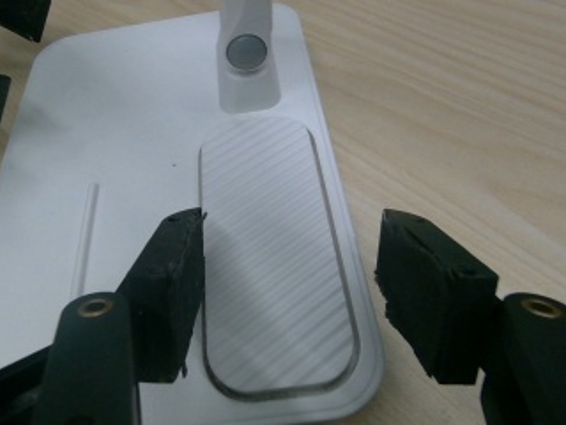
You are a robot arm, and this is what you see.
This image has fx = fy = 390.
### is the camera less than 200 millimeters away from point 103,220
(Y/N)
Y

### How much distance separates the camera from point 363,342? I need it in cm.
10.9 centimeters

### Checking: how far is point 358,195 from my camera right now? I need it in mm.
144 millimeters

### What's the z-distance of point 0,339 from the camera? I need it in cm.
9.4 centimeters

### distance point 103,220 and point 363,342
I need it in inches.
3.4 inches

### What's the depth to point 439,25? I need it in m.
0.194 meters

